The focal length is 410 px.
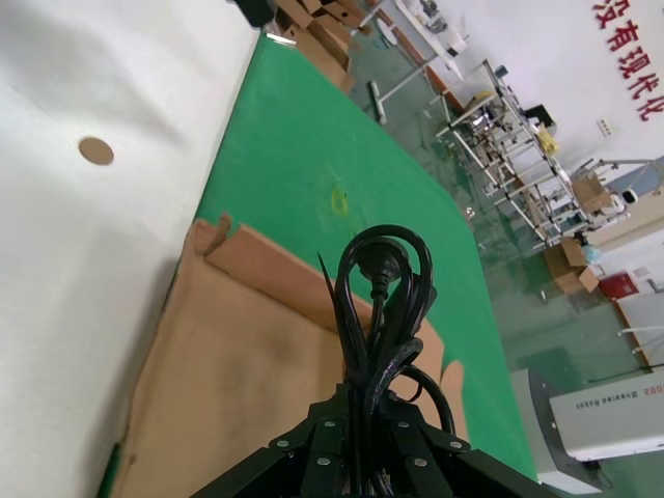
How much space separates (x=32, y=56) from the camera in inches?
12.67

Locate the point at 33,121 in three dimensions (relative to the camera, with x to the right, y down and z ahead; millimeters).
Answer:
(-221, -95, 296)

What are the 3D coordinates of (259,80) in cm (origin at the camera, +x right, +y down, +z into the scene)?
(-10.1, -23.3, 55.2)

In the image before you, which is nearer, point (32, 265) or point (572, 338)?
point (32, 265)

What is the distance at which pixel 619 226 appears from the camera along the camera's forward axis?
217.20 inches

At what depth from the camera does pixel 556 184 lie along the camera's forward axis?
16.434 ft

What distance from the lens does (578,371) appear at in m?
3.752

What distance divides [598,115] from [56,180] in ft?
19.253

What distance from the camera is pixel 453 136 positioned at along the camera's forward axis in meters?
4.508

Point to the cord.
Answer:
(381, 296)

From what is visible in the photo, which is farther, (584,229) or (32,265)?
(584,229)

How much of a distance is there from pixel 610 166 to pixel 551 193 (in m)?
0.869

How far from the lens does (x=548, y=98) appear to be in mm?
4757

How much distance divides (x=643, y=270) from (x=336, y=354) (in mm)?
7077

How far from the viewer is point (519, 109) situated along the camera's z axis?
3919mm

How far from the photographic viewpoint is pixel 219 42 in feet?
1.755

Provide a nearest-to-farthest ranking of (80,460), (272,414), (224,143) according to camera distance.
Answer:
(80,460)
(272,414)
(224,143)

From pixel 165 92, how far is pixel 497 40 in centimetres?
493.2

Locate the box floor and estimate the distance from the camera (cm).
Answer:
(234, 379), 30.9 cm
